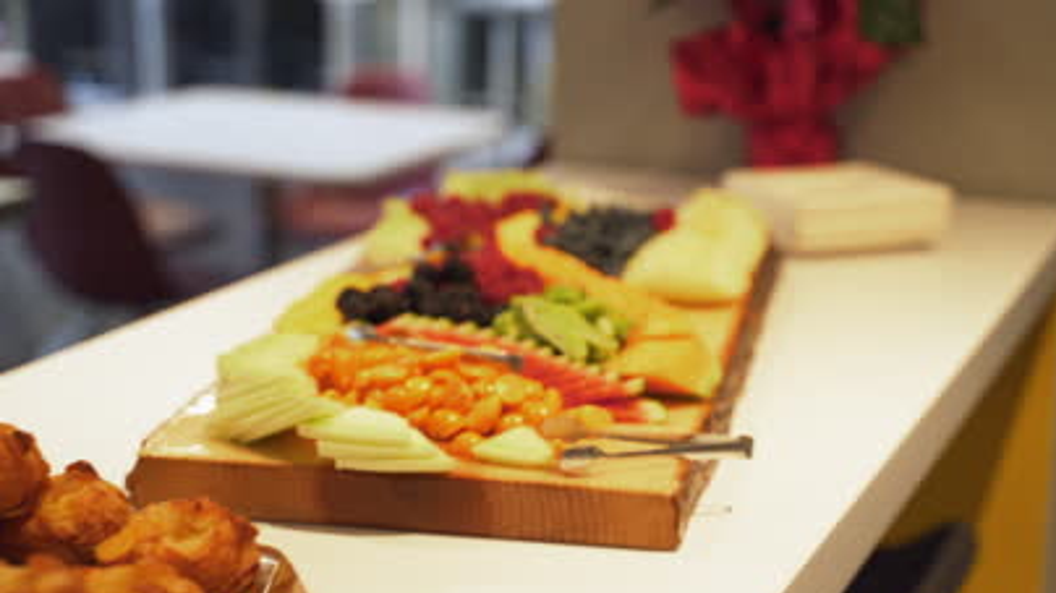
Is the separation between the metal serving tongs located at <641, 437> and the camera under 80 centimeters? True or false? false
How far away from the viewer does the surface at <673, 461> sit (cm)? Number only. 167.4
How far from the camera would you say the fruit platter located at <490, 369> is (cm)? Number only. 175.1
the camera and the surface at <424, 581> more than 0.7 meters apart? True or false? true
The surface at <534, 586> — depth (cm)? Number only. 156.1
